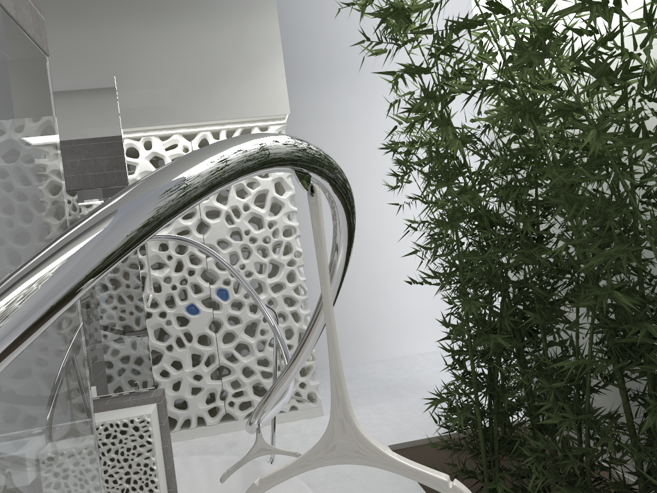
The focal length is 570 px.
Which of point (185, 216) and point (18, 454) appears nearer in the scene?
point (18, 454)

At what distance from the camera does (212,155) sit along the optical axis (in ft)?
2.29

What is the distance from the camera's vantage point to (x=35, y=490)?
1.39 metres

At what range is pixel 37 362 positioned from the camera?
1.51 meters

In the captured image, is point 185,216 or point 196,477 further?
point 185,216

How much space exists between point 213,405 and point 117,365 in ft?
8.06

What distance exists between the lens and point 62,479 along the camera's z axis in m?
1.59

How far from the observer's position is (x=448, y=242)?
5.04m

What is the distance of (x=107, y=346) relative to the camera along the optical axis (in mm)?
3539

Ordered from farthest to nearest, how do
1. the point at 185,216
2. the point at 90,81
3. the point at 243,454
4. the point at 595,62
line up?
the point at 185,216 > the point at 243,454 > the point at 90,81 > the point at 595,62

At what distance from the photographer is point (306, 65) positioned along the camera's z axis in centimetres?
836

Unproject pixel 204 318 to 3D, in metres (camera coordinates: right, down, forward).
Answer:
(-1.27, 0.73, 5.83)

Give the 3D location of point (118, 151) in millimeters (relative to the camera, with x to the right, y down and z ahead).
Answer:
(-1320, -599, 3574)

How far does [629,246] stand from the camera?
250cm

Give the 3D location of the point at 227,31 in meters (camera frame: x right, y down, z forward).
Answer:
(-0.98, -2.09, 5.53)

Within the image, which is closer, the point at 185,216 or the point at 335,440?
the point at 335,440

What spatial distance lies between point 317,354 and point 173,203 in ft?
25.7

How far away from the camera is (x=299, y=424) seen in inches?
229

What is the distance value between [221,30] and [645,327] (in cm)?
460

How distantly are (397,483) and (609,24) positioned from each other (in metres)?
3.28

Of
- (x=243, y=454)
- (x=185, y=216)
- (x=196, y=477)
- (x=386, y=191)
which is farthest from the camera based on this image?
(x=386, y=191)

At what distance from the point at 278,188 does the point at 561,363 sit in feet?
14.5

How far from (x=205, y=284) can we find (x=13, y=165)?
441 cm
